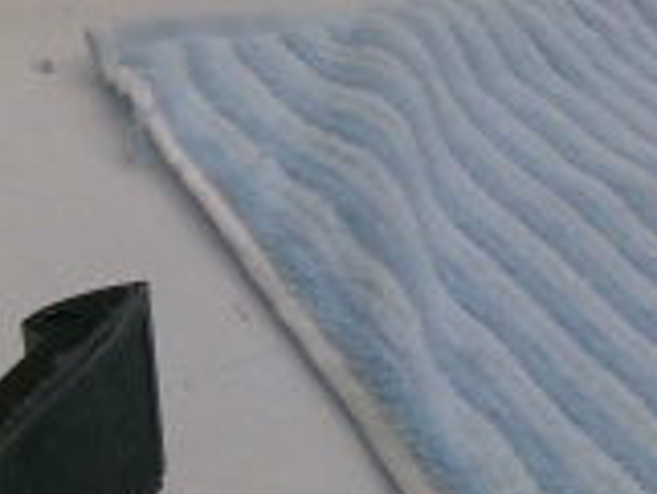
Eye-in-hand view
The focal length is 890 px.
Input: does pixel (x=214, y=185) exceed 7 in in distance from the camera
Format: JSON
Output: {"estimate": true}
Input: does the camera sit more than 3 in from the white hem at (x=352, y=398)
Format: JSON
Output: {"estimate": true}
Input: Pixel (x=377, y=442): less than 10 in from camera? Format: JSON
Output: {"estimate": true}
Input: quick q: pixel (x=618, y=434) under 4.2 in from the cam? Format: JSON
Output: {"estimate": false}
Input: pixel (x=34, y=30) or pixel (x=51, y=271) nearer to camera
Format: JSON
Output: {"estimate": "pixel (x=51, y=271)"}
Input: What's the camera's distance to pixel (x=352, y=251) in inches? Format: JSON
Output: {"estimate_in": 8.4}
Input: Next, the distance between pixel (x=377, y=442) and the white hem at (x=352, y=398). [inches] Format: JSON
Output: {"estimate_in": 0.5}
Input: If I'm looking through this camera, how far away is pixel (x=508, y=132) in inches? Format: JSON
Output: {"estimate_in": 10.9}
